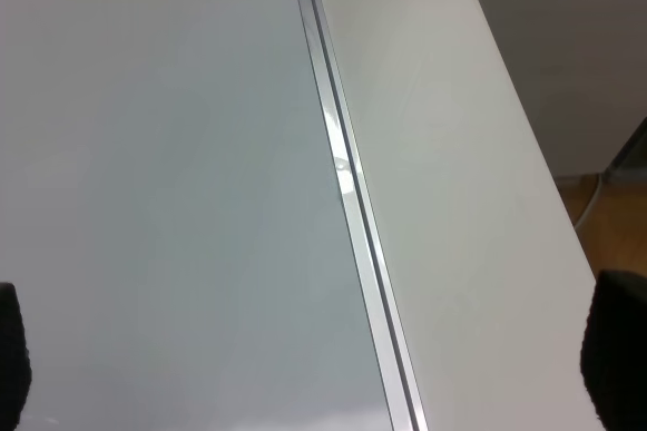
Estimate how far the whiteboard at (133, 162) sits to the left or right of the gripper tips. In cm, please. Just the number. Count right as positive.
-9.7
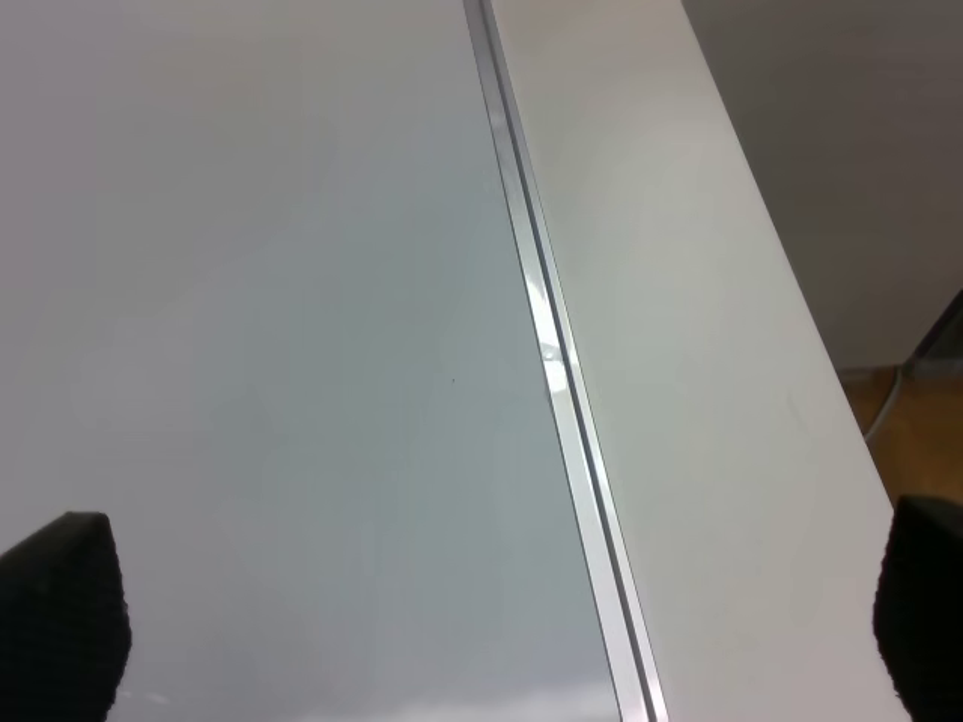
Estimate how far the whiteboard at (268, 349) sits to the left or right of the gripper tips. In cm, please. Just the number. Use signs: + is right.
-9.6
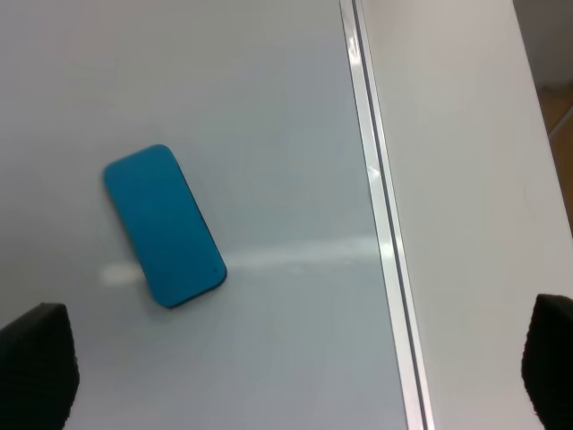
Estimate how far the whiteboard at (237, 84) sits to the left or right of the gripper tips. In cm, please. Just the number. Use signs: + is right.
-3.2
